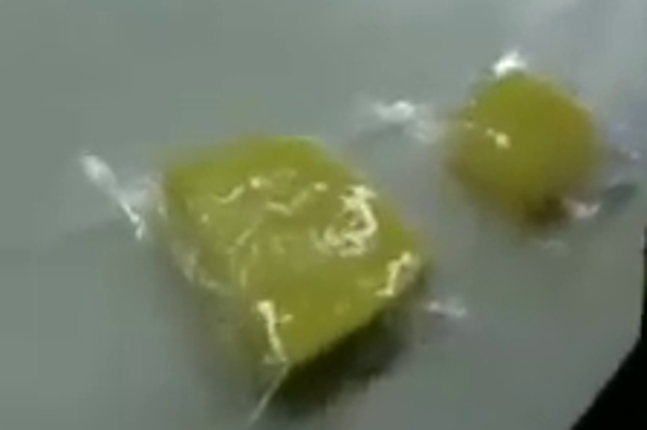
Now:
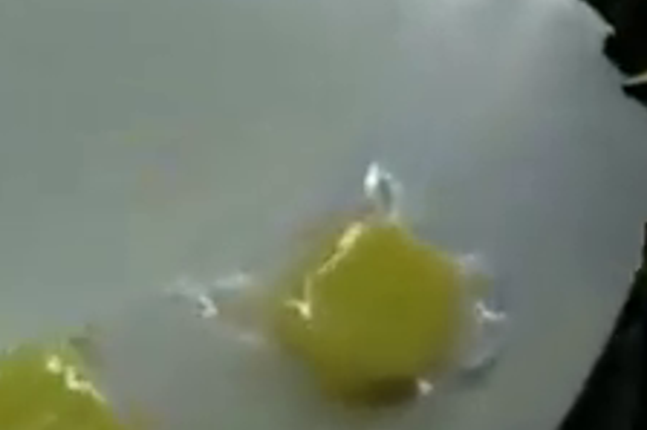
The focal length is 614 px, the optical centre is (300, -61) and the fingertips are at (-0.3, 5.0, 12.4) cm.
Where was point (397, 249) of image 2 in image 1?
[545, 86]
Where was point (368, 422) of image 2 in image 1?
[540, 232]
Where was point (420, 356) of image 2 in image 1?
[572, 177]
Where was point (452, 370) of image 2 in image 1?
[597, 192]
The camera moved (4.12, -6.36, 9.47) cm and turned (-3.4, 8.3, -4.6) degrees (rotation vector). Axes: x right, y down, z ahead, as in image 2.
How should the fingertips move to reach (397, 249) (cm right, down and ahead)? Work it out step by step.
Match in image 1: (545, 86)
Lens distortion: too large to triangulate
Depth ~ 24.2 cm
Right of the camera ~ 4.2 cm
Down from the camera ~ 13.6 cm
Offset = (right, down, depth) - fingertips = (4.2, 13.6, 24.2) - (-0.3, 5.0, 12.4) = (4.5, 8.6, 11.8) cm
Is that point where the fingertips would close? no
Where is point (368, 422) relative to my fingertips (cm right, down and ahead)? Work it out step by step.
Match in image 1: (540, 232)
Lens distortion: too large to triangulate
Depth ~ 20.0 cm
Right of the camera ~ 2.9 cm
Down from the camera ~ 20.6 cm
Offset = (right, down, depth) - fingertips = (2.9, 20.6, 20.0) - (-0.3, 5.0, 12.4) = (3.2, 15.6, 7.6) cm
Is that point where the fingertips would close? no
